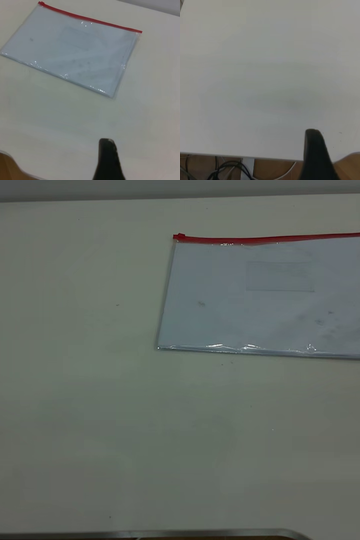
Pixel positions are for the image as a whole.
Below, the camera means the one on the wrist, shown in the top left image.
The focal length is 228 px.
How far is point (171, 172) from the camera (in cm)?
45.7
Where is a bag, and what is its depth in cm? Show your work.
Location: (70, 52)
Edges: (22, 24), (126, 64)
Span in pixels = sqrt((126 - 22)^2 + (64 - 24)^2) = 111 px
Actual span: about 31.4 cm
Distance from the camera = focal length * actual span / span in pixels = 228 * 31.4 / 111 = 64.5 cm
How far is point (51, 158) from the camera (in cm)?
45.8
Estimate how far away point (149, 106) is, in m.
0.535
